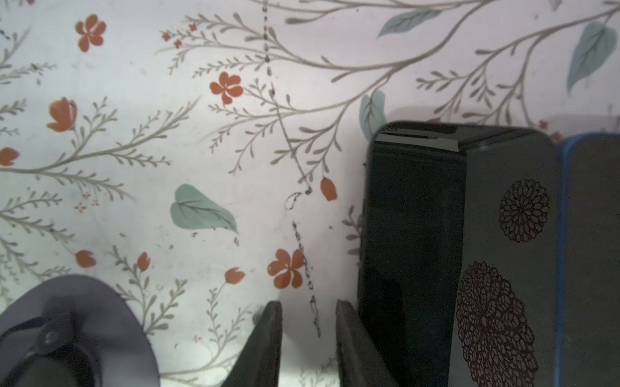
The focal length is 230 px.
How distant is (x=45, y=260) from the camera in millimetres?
107

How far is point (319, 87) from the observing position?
0.103 meters

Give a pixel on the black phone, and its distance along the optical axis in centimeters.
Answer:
[428, 215], 9.3 centimeters

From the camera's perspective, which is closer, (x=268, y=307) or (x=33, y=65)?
(x=268, y=307)

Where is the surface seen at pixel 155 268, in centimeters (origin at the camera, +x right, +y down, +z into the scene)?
(-6.9, 3.1, 10.5)

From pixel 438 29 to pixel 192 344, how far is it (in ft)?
0.556

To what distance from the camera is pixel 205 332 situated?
4.07 inches

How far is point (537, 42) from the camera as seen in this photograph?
99mm

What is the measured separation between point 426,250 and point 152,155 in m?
0.125

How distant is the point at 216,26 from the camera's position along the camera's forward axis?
0.106 meters

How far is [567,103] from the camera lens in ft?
0.320

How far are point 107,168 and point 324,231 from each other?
0.104 meters

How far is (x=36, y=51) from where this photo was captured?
0.362ft

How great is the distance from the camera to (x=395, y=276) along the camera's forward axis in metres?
0.095

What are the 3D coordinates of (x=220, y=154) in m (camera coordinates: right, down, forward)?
(-0.041, -0.017, 0.105)

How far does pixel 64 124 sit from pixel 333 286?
144 millimetres

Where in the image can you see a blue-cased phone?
(605, 250)
